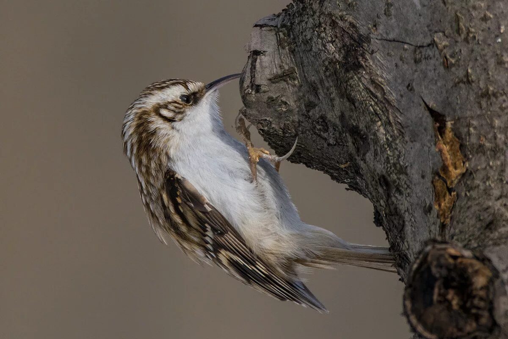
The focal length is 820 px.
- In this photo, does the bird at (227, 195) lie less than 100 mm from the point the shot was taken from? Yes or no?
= No
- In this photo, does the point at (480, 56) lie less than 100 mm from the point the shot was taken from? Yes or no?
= No
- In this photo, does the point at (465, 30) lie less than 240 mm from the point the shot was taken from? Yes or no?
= Yes
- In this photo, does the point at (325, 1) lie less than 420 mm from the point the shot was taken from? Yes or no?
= Yes
